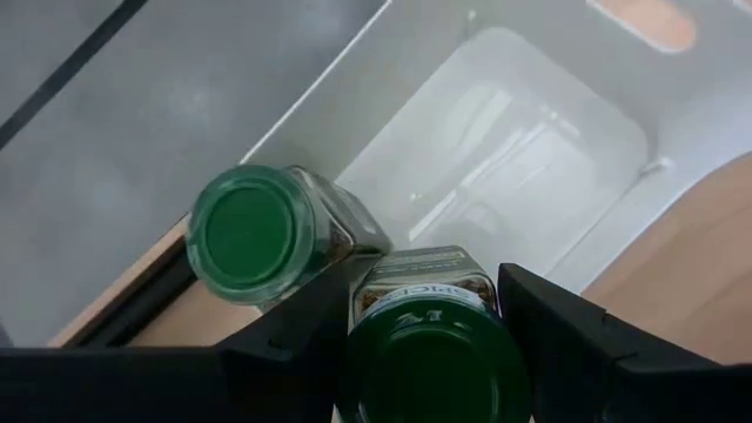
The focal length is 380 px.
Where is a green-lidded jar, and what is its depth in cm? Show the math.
Location: (435, 370)
Opposite edges: (348, 341), (512, 341)
Apparent size = 512 - 348 = 164 px
Real size: about 3.4 cm
Distance from the camera = focal length * real size / apparent size = 380 * 3.4 / 164 = 7.9 cm
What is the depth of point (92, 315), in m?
0.227
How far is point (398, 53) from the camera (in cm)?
17.4
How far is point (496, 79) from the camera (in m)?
0.212
